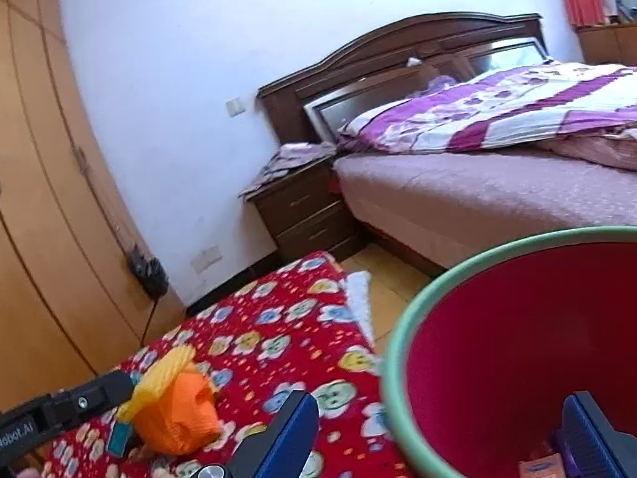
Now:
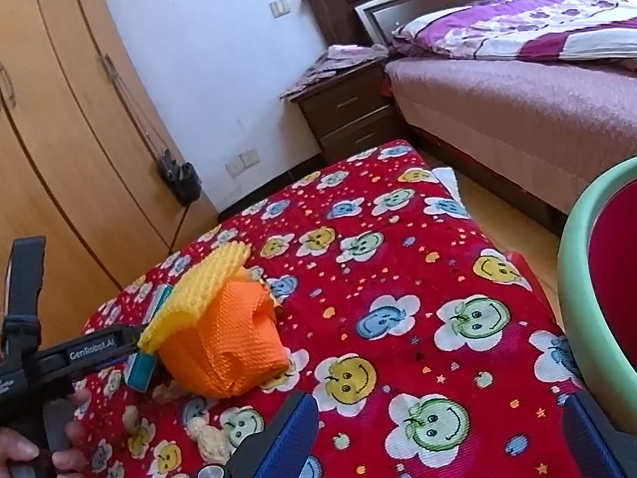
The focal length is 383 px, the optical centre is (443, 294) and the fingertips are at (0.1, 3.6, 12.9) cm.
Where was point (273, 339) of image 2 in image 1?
[210, 414]
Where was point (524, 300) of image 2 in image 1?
[368, 382]
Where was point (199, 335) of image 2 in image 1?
[160, 410]
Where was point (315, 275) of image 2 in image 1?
[244, 369]
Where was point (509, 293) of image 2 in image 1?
[359, 377]
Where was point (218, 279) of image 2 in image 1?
[173, 371]
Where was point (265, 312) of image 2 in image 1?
[204, 395]
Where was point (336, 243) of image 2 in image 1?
[260, 344]
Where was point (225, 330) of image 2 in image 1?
[177, 407]
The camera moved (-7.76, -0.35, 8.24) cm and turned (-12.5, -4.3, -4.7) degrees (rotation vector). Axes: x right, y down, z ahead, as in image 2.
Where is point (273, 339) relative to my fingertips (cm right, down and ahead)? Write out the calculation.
Same point in image 1: (210, 414)
Lens distortion: too large to triangulate
Depth ≈ 21.2 cm
Right of the camera ≈ -10.2 cm
Down from the camera ≈ 2.7 cm
From the fingertips = (right, down, depth) - fingertips = (-10.2, 2.7, 21.2) - (0.1, 3.6, 12.9) = (-10.3, -0.9, 8.3) cm
Would the fingertips close on that exact spot? no
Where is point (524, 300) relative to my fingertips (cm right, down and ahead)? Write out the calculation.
Same point in image 1: (368, 382)
Lens distortion: small
Corrected for the turn = (368, 382) rotated by (12.5, 4.3, 4.7) degrees = (396, 291)
Shift in x = 396 - 524 = -128 px
Pixels from centre = 396 - 443 = -47 px
Depth = (focal length * move right - pixels from centre * move ahead) / shift = (383 * (-7.76) - (-47) * 8.24) / (-128) = (-2972.08 - (-387.28)) / (-128) = -2584.8 / (-128) = 20.2 cm
Right of the camera = (x - centre x) * depth / focal length = (524 - 443) * 20.2 / 383 = 4.3 cm
Down from the camera = (y - centre y) * depth / focal length = (300 - 294) * 20.2 / 383 = 0.3 cm
From the fingertips = (right, down, depth) - fingertips = (4.3, 0.3, 20.2) - (0.1, 3.6, 12.9) = (4.2, -3.3, 7.3) cm
Would the fingertips close on that exact spot? no
